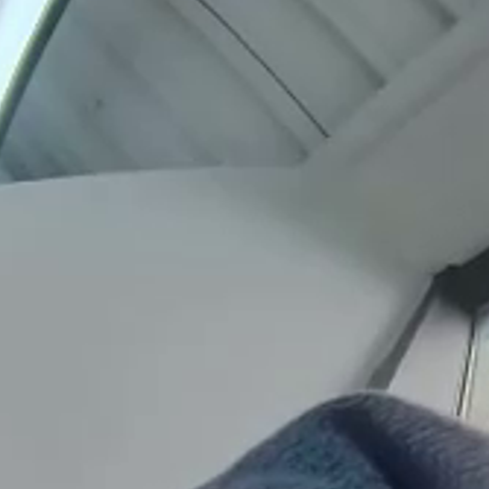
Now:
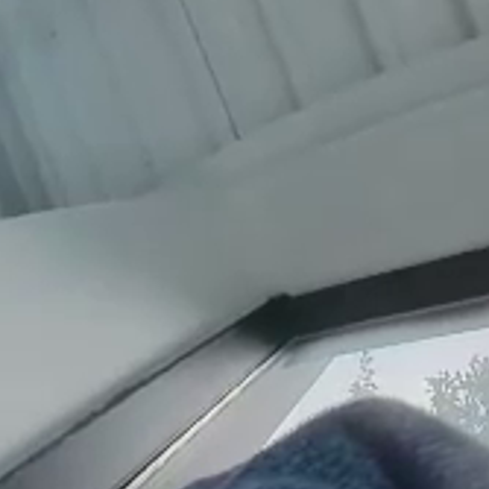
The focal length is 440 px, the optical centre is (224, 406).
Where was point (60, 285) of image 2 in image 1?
[261, 249]
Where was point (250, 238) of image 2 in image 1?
[392, 217]
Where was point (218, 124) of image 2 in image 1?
[300, 131]
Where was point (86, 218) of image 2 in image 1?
[255, 182]
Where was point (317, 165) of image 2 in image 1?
[447, 114]
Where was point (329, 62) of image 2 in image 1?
[398, 34]
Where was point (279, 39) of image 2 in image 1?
[339, 28]
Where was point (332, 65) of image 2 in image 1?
[402, 36]
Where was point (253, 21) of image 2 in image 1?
[306, 20]
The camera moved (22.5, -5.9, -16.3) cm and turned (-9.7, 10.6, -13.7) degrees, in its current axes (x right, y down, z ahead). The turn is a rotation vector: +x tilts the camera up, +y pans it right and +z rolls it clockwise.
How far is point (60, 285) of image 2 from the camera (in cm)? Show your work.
Match in image 1: (261, 249)
Lens distortion: too large to triangulate
Estimated depth ≈ 56.0 cm
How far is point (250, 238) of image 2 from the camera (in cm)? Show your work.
Match in image 1: (392, 217)
Lens distortion: too large to triangulate
Estimated depth ≈ 96.0 cm
